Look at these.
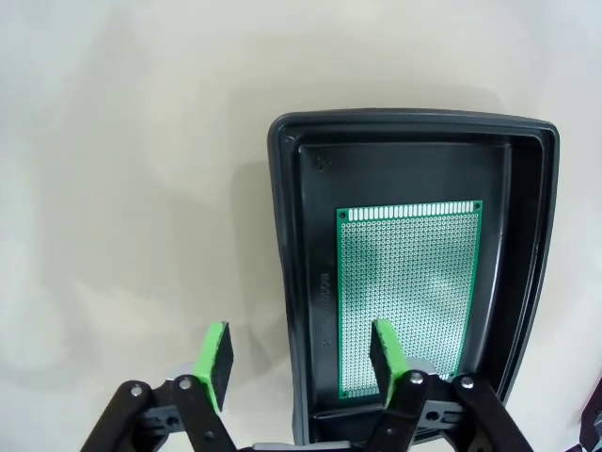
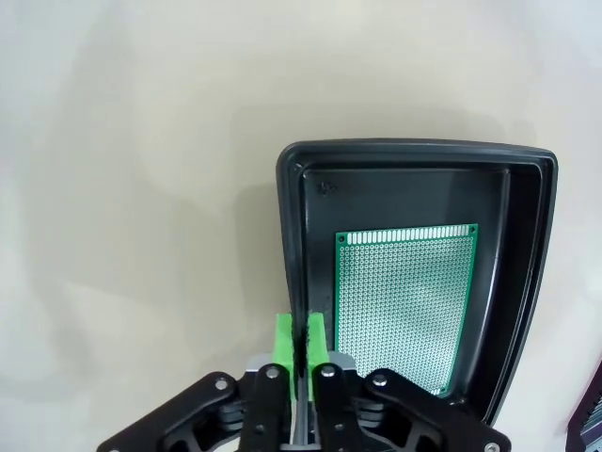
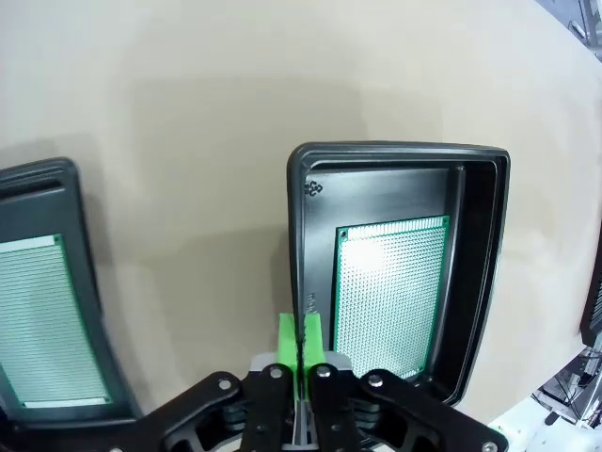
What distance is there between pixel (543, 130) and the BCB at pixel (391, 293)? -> Roughly 310 millimeters in a straight line.
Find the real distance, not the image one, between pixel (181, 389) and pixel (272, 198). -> About 146 millimeters, straight-line.
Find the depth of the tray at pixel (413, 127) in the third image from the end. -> Roughly 124 millimeters from the viewpoint.
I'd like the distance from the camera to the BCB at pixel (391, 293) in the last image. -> Looks like 176 millimeters.
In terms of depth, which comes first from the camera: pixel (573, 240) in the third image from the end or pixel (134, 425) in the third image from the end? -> Pixel (134, 425) in the third image from the end is closer to the camera.
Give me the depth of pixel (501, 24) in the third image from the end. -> 136 millimeters from the camera.
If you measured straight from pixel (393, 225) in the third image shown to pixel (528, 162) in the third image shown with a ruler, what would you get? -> Looks like 257 millimeters.
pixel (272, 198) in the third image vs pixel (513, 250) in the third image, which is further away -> Pixel (513, 250) in the third image is more distant.
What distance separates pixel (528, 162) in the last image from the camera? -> About 308 millimeters.
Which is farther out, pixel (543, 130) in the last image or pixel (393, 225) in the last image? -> Pixel (543, 130) in the last image sits farther back.
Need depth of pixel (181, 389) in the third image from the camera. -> That's 209 millimeters.
